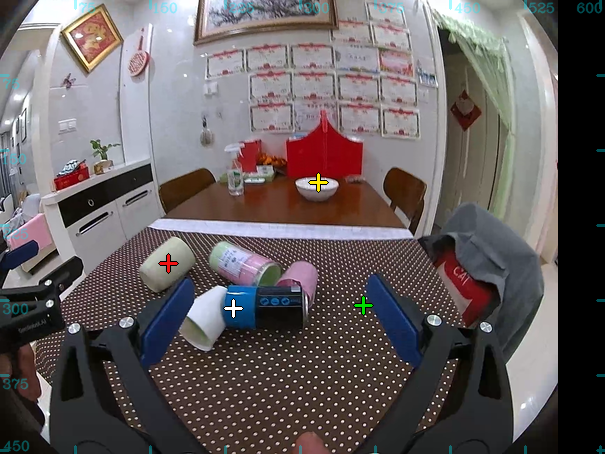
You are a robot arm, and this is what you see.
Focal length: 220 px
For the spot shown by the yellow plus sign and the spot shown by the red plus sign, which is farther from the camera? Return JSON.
{"result": "spot shown by the yellow plus sign"}
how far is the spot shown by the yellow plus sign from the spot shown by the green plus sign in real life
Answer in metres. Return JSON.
{"result_m": 0.635}
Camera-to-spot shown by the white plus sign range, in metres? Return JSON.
{"result_m": 0.272}
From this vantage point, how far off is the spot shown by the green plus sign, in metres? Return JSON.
{"result_m": 0.327}
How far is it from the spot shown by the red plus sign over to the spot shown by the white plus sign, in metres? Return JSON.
{"result_m": 0.180}
